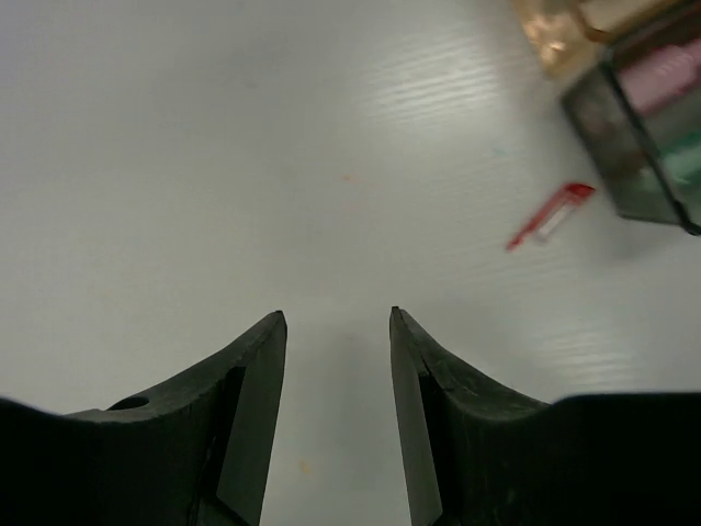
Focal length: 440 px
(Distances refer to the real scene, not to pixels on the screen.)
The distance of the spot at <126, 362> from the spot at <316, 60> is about 0.226 meters.
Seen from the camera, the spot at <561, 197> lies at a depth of 0.229 meters.
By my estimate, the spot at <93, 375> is 0.292 meters from the camera.
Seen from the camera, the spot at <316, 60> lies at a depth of 0.244 meters.
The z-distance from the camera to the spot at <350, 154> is 0.247 meters.
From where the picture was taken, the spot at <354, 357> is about 0.259 meters away.
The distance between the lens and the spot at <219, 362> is 0.099 meters.
